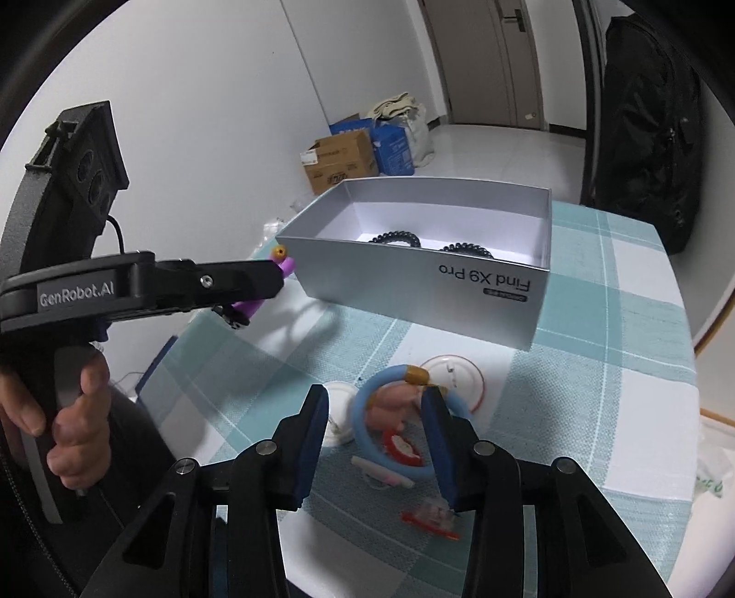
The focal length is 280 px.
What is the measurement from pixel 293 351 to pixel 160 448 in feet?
0.476

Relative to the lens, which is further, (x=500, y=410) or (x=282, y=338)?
(x=282, y=338)

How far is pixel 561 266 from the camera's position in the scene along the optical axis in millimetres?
187

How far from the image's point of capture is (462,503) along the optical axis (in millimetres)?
61

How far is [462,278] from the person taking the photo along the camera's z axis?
0.451 feet

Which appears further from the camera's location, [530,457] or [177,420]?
[177,420]

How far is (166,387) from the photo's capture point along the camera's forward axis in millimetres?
208

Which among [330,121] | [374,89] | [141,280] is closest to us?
[141,280]

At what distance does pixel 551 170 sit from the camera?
44.18 inches

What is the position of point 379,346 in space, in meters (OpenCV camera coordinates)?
(0.003, 0.017, 0.184)

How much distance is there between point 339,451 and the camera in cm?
14.2

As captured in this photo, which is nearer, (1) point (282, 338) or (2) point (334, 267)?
(2) point (334, 267)

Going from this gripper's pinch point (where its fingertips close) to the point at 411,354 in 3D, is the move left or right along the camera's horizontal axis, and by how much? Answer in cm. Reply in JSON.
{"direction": "right", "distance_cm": 2.2}

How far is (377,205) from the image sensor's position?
0.803 ft

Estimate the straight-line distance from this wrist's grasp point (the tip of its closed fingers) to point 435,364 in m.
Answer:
0.050

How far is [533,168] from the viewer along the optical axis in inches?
45.89

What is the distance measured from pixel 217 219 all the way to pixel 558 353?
1058 mm

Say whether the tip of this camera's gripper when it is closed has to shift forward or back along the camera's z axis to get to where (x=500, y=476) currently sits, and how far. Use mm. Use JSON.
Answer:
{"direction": "back", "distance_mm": 68}

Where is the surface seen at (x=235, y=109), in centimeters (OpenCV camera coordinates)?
(-51.1, -77.2, 73.4)

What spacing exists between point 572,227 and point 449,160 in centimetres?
147.0

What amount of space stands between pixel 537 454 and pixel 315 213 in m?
0.230

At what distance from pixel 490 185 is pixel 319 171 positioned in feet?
3.377

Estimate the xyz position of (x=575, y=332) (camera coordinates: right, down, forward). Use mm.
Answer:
(128, 8, 148)

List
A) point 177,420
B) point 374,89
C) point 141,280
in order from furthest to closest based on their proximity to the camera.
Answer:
point 374,89 > point 177,420 > point 141,280

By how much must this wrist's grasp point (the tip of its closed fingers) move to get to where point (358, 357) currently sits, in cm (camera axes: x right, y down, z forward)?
(-1.2, -1.2, 5.3)

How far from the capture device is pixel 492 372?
0.492 ft

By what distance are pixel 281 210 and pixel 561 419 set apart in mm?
1197
